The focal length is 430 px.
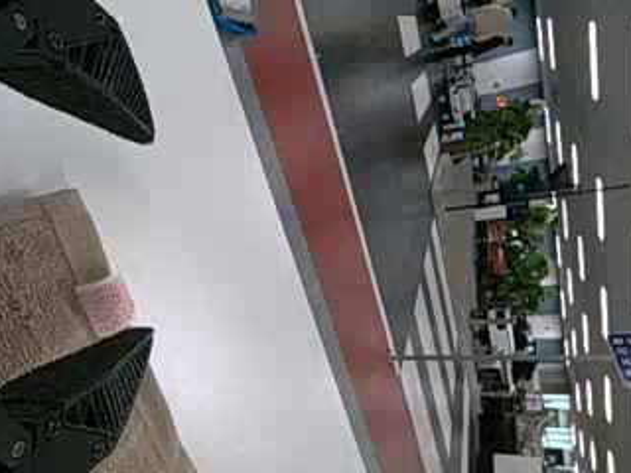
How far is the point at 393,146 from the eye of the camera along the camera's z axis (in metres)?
4.597

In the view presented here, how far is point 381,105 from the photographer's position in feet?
14.213

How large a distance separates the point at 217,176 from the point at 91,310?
140 mm

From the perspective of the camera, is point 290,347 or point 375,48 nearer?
point 290,347

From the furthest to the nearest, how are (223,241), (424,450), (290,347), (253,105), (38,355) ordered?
(424,450), (253,105), (290,347), (223,241), (38,355)

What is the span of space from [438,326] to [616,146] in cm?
400.0

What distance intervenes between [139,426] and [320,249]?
2360 mm

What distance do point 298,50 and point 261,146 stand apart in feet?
2.979

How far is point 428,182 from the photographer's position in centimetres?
643.7

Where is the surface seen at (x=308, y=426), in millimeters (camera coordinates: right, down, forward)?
(-6, 170, 381)

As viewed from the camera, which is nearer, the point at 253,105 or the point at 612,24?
the point at 253,105

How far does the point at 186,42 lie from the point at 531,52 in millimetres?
13689

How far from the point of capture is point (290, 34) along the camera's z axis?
2.506 meters

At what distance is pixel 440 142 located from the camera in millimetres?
8302

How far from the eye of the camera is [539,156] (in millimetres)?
11206

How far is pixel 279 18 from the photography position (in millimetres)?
2383

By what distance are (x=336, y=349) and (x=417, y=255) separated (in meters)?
2.674

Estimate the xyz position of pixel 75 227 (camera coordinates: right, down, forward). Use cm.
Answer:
(-10.3, -0.4, 18.2)

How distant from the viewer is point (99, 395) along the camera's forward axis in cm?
13.1

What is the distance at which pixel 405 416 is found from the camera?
3.782 meters

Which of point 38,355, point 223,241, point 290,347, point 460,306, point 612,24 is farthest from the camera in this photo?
point 460,306

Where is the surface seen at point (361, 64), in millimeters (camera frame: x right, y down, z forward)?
(420, -1564, 3851)
